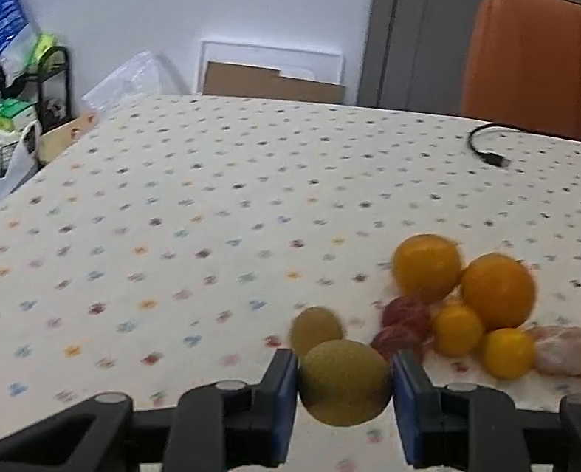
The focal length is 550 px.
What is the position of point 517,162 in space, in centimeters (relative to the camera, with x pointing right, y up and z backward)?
(21.1, 6.9, -48.1)

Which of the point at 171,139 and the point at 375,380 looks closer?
the point at 375,380

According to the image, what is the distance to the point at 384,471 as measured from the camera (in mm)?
195

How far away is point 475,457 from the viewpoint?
0.075 meters

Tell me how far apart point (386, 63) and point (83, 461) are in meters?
1.766

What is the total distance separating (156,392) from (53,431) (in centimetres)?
13.9

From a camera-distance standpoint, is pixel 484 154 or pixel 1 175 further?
pixel 1 175

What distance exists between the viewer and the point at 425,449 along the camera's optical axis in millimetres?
99

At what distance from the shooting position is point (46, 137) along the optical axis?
1656 millimetres

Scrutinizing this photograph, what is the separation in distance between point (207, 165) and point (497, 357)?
0.263 m

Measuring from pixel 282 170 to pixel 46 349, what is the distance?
0.236 metres

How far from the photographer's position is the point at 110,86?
5.189 ft

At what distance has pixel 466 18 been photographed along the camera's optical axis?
1.604m

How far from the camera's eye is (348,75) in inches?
68.64

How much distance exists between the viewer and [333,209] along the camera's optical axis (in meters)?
0.370

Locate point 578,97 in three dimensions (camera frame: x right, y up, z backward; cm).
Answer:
(42.5, 20.9, -71.9)

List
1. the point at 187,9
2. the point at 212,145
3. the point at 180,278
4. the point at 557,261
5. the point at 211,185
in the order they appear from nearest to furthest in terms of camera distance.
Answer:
the point at 180,278 → the point at 557,261 → the point at 211,185 → the point at 212,145 → the point at 187,9

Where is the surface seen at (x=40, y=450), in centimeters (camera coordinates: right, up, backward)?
(-4.4, -3.6, -8.2)

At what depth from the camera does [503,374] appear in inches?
9.28

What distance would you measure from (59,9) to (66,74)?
0.763ft

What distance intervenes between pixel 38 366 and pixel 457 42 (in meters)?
1.706

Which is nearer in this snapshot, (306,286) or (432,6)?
(306,286)

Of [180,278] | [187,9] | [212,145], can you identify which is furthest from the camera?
[187,9]
